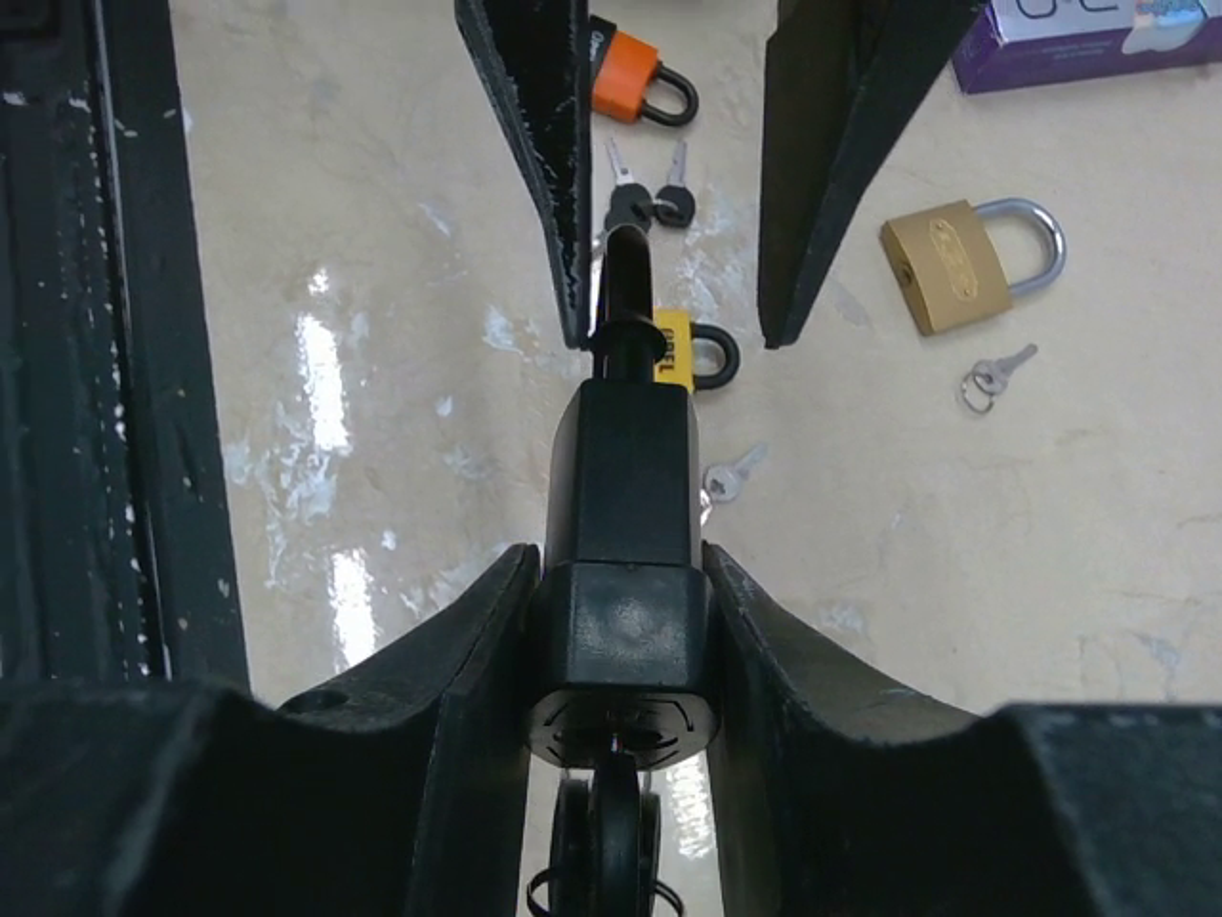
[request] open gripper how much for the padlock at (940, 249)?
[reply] Approximately 2.6 inches.
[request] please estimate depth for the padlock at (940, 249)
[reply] Approximately 15.8 inches.
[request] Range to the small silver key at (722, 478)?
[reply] Approximately 15.0 inches.
